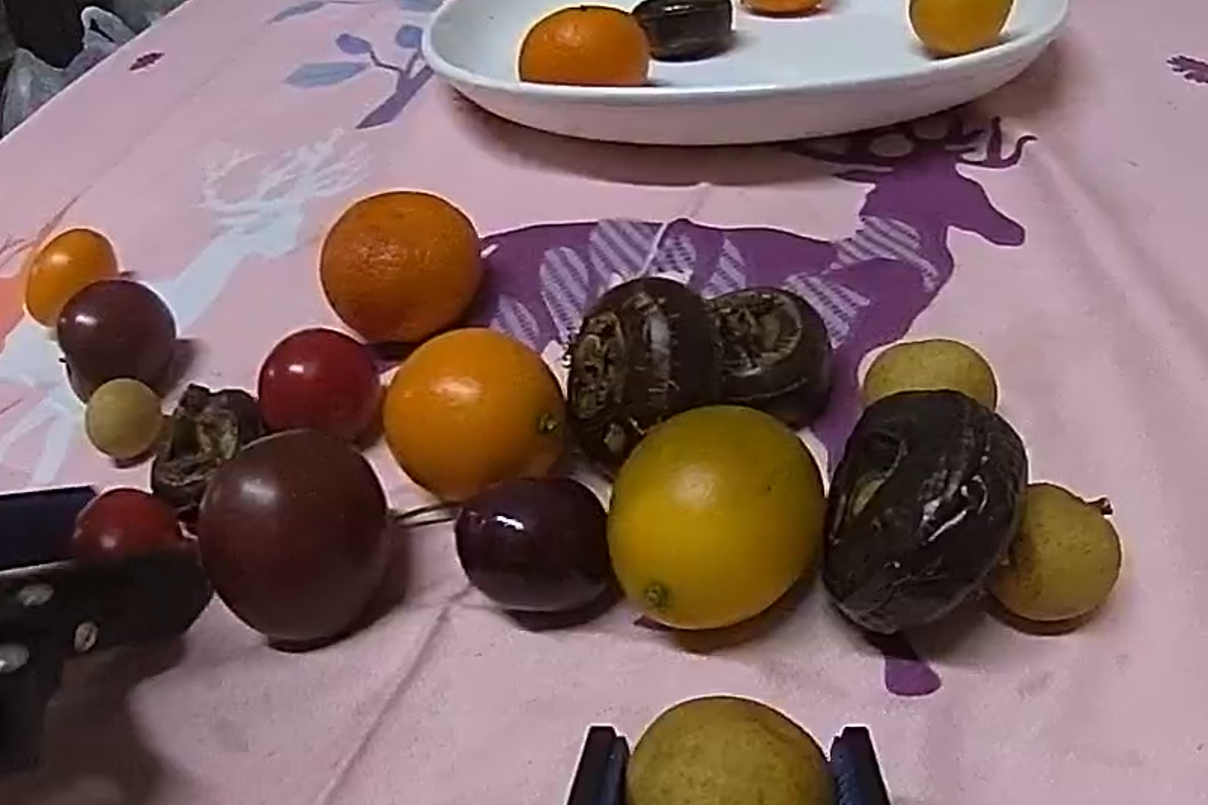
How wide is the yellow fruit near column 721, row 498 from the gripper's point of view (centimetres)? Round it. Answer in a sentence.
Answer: The yellow fruit near column 721, row 498 is roughly 4 centimetres across.
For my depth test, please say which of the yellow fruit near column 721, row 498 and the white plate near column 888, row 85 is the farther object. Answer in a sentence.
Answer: From the camera's viewpoint, the farther of the yellow fruit near column 721, row 498 and the white plate near column 888, row 85 is the white plate.
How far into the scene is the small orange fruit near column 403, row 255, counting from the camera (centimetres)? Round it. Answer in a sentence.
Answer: The small orange fruit near column 403, row 255 is at a depth of 22 centimetres.
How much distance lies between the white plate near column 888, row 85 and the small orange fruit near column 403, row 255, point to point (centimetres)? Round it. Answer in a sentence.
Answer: The distance of the white plate near column 888, row 85 from the small orange fruit near column 403, row 255 is about 14 centimetres.
